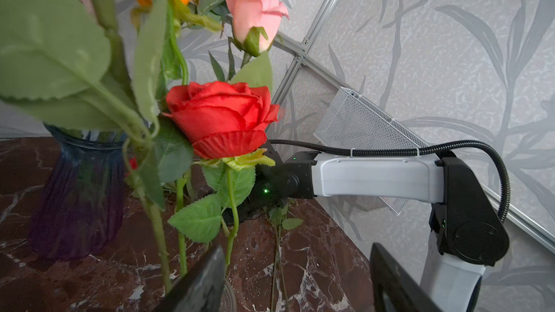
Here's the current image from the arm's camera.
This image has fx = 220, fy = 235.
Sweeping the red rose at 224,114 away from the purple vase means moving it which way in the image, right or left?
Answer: Right
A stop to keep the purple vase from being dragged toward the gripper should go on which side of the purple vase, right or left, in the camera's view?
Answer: Right
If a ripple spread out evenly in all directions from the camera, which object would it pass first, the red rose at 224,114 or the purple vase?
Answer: The red rose
